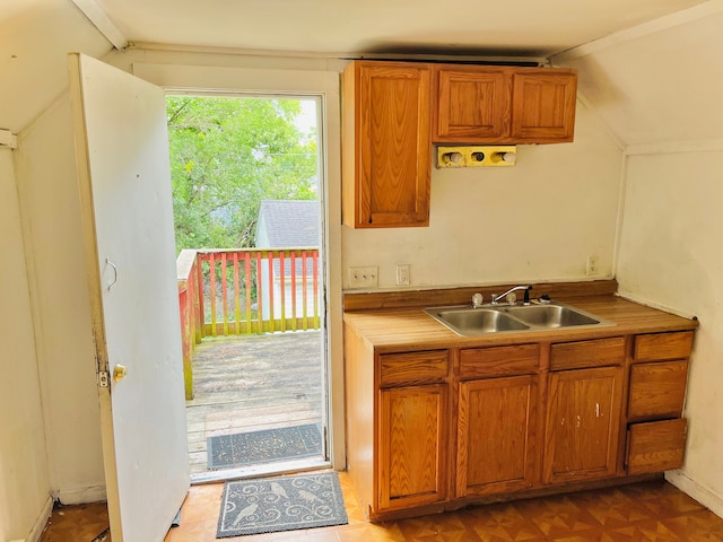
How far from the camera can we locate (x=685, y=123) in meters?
2.36

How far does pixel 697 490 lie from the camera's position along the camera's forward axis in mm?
2467

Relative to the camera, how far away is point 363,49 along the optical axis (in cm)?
238

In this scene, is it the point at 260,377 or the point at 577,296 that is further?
the point at 260,377

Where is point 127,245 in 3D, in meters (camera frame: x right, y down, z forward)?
(-0.85, -0.09, 1.86)

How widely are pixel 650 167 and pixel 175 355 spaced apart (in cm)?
258

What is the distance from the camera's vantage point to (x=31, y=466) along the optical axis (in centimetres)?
221

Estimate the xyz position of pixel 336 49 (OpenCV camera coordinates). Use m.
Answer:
(-0.12, -1.03, 2.37)

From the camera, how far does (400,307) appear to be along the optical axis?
2.69 meters

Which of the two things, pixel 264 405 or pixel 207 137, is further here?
pixel 207 137

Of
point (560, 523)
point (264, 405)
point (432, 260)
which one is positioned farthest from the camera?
point (264, 405)

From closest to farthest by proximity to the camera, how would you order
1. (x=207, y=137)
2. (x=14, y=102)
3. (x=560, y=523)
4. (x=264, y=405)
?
(x=14, y=102) < (x=560, y=523) < (x=264, y=405) < (x=207, y=137)

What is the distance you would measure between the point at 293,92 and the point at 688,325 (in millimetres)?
2174

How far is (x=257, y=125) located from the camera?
20.4 feet

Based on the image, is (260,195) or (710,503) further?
(260,195)

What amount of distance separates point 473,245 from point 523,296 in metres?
0.40

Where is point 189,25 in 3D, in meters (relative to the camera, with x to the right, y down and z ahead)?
(-0.67, -0.96, 2.00)

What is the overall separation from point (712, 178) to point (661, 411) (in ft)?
3.69

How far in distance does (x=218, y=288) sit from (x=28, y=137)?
3.20 m

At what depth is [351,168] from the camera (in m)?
2.33

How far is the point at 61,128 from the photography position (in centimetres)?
221

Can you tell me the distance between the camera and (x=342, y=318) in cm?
265

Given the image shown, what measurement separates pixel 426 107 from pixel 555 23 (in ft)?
1.96
